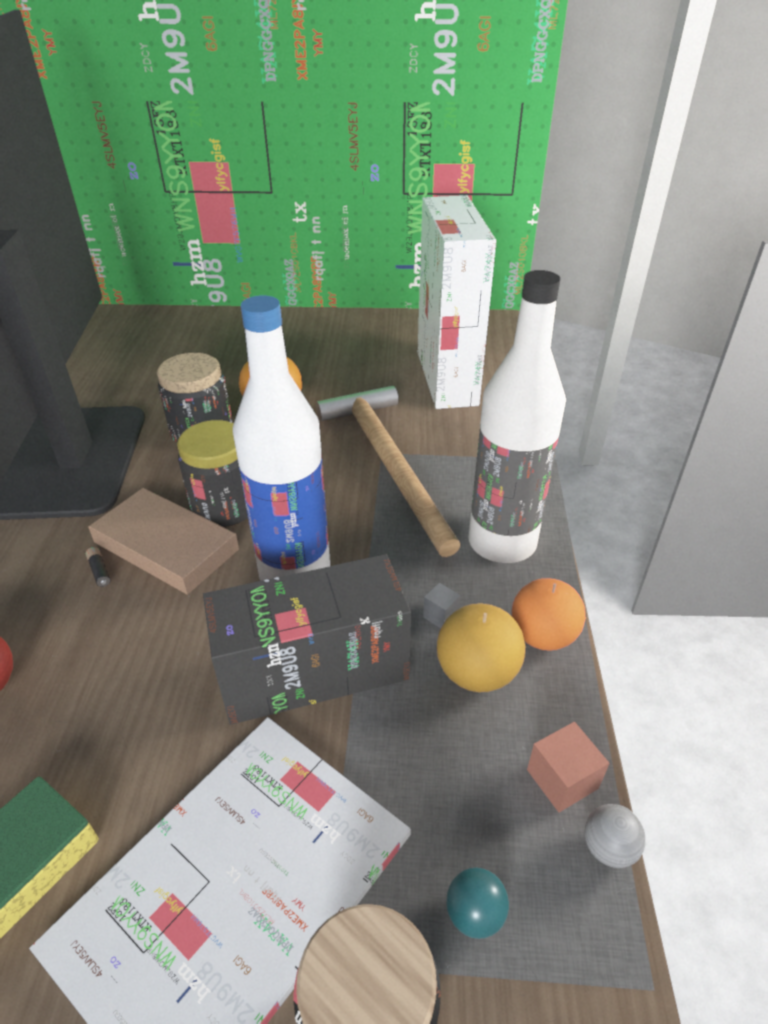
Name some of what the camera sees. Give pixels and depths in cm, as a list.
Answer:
- jar (192, 392): 85.5 cm
- box (308, 637): 56.2 cm

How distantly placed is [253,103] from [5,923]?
1019 millimetres

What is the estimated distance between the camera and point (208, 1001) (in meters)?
0.450

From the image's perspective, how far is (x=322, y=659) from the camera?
58.6 cm

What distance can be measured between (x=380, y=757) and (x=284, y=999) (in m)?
0.182

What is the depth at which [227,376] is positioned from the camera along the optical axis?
41.05 inches

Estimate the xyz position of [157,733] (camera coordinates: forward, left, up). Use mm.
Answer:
(605, 195, -191)

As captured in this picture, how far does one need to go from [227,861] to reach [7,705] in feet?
0.859

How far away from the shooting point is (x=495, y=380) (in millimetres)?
642

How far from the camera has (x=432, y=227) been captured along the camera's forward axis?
88.7 cm

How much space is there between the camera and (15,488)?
83.6 cm

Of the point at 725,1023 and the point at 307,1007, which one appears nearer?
the point at 307,1007

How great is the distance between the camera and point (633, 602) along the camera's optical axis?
176.9cm

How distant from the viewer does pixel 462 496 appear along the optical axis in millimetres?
836

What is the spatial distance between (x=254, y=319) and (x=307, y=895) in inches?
16.73

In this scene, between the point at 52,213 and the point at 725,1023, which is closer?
the point at 52,213

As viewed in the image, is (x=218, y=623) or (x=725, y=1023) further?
(x=725, y=1023)

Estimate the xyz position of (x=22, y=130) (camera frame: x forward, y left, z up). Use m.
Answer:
(0.802, 0.413, 0.436)
